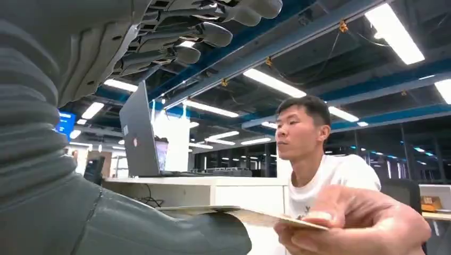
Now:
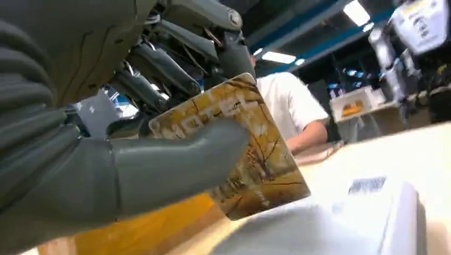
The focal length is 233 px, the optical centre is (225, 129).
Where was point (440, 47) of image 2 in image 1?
out of view
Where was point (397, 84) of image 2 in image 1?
out of view
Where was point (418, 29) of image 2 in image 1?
out of view
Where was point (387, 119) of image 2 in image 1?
out of view
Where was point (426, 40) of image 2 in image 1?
out of view
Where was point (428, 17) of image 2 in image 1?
out of view
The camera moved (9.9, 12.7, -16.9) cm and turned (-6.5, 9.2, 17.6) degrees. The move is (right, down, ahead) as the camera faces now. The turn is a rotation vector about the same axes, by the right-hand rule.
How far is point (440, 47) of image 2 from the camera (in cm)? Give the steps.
In image 1: out of view, so can't triangulate
Depth ≈ 143.6 cm
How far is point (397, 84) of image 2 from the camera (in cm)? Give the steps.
In image 1: out of view, so can't triangulate
Depth ≈ 159.9 cm
